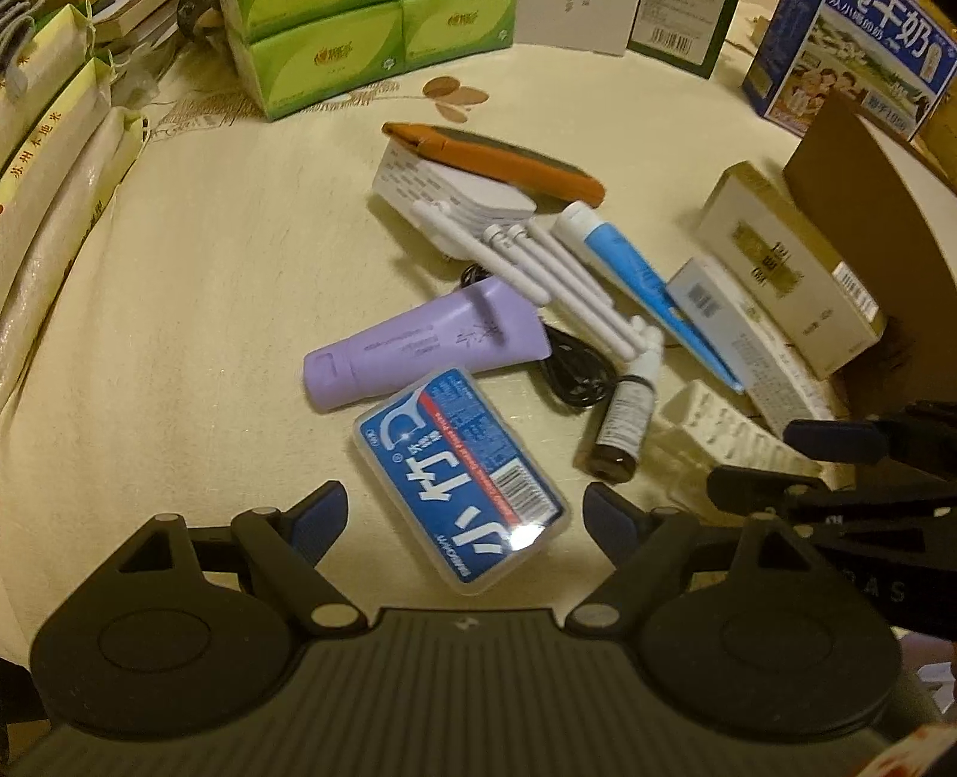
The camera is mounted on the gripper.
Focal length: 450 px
Report the longest visible dimension of the blue label at (473, 492).
=> 76 millimetres
Not the length, the width: how wide is the blue label at (473, 492)?
=> 48 millimetres
What's the distance from my viewpoint to the purple tube at (479, 327)?
=> 203 millimetres
What depth does the camera see the blue label at (473, 492) at?
=> 165 millimetres
